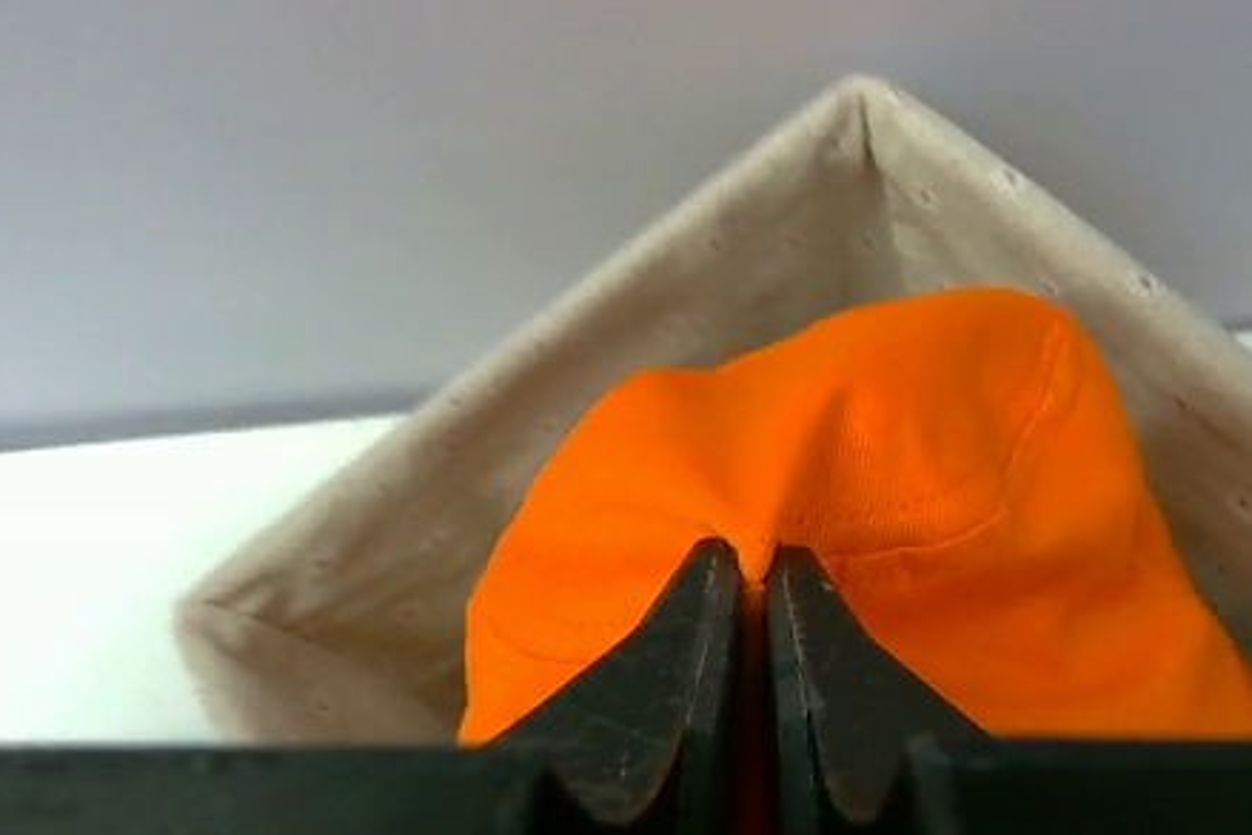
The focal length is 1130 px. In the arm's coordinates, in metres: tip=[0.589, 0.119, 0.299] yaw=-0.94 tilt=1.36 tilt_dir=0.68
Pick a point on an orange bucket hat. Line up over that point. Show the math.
Orange bucket hat: at (936, 440)
Going straight down, the gripper lands at: (945, 830)
Error right in the picture ≈ 0.025 m
Error up in the picture ≈ 0.033 m
Picture right, in the arm's axes = (cos(yaw), sin(yaw)) = (cos(-0.94), sin(-0.94)) = (0.590, -0.808)
Picture up, in the arm's axes = (-sin(yaw), cos(yaw)) = (0.808, 0.590)
Move = error right × picture right + error up × picture up = 0.025 × (0.590, -0.808) + 0.033 × (0.808, 0.590) = (0.041, -0.001) m
Target = tip + move = (0.589, 0.119) + (0.041, -0.001) = (0.630, 0.118) m
Distance to move = √(0.041² + (-0.001)²) = 0.041 m
Lined up already (within 0.02 m)? 0.041 ≥ 0.02, so no
